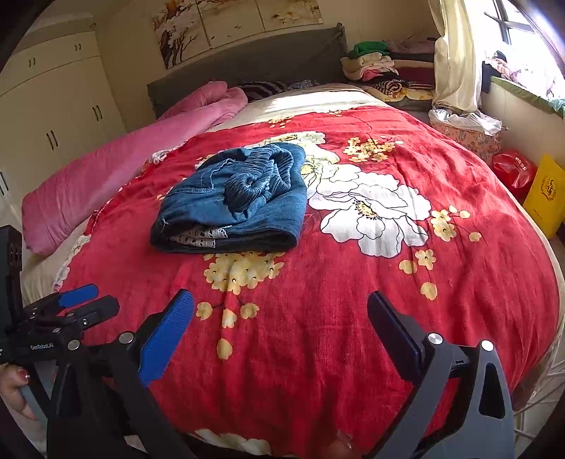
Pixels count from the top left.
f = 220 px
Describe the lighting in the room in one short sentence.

The room is well lit, with bright daylight coming in from the window on the right.

How far back from the lens is the bed @ (353, 335)?

5.4 in.

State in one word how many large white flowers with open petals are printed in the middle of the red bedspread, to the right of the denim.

One

Is the rolled pink quilt @ (117, 170) nearer to the camera than the folded blue pants @ (237, 201), or the other way round?

The folded blue pants.

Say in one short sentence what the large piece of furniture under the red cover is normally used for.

It is normally used for sleeping or resting.

Need depth of the spot at pixel (240, 387) from the camera.

5.2 in.

What's the depth to the spot at pixel (214, 167)?

10.8 in.

